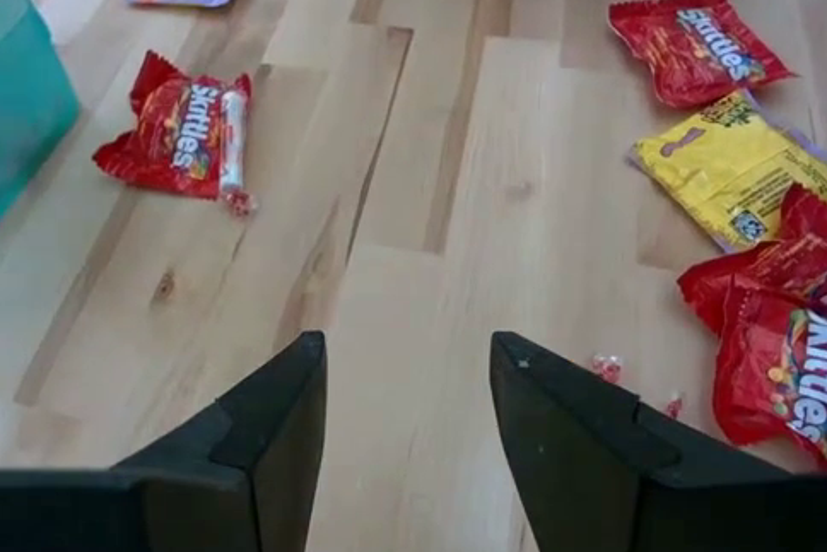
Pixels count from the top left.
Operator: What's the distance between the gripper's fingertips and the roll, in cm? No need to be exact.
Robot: 22 centimeters
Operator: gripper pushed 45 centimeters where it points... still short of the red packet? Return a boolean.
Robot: False
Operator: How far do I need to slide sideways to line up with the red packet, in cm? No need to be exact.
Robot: Left: 11 centimeters
